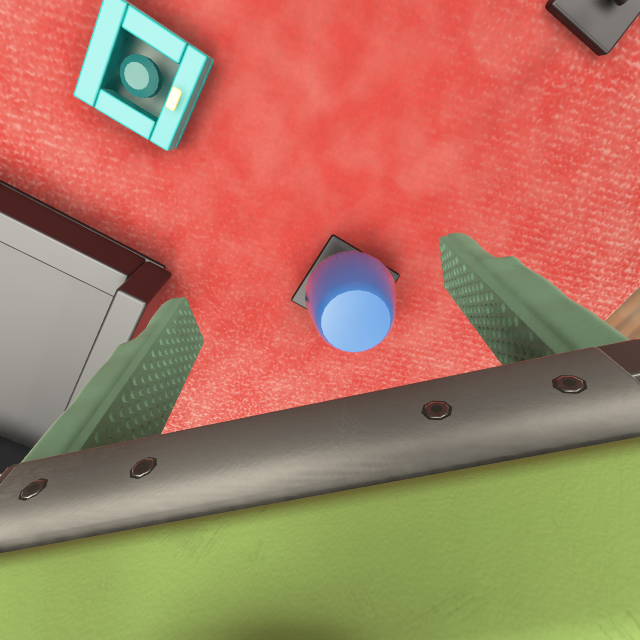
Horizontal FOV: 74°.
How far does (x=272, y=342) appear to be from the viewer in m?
0.506

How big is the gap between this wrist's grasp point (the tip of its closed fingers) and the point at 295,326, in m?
0.313

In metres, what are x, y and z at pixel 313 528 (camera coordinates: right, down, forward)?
(-0.001, 0.026, 0.053)

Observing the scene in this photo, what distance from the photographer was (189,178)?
0.419 meters

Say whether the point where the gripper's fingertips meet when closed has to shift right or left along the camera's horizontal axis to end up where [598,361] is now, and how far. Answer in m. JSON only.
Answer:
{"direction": "right", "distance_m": 0.048}

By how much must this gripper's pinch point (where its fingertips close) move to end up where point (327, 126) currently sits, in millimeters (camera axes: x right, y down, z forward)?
(9, -171, 215)

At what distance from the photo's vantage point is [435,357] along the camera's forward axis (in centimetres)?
51.9

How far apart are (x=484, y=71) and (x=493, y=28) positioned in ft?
0.106

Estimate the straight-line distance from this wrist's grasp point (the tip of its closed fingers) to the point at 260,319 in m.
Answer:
0.314

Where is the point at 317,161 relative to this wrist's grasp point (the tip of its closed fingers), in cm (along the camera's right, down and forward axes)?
(0.0, -14.3, 22.9)

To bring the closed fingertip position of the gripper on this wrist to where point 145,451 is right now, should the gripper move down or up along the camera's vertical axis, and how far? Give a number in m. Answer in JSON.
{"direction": "down", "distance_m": 0.036}

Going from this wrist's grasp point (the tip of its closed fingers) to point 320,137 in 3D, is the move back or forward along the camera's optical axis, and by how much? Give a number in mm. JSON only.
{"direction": "forward", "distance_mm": 219}

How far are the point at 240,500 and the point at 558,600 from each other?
4.0cm

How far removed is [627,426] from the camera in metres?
0.056

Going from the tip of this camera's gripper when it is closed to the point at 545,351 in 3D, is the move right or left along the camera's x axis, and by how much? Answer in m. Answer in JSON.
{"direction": "right", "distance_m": 0.052}

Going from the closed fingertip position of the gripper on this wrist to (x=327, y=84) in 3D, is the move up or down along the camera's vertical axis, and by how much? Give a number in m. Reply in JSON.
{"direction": "up", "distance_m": 0.203}

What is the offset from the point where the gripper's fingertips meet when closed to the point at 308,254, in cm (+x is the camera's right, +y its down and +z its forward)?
(-1.0, -5.9, 27.2)

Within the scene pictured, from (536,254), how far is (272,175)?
296 millimetres

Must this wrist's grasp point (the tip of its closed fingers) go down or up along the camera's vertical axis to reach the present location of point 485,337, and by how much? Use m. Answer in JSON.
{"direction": "down", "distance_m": 0.018}

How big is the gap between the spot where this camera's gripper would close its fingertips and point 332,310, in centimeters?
19.8
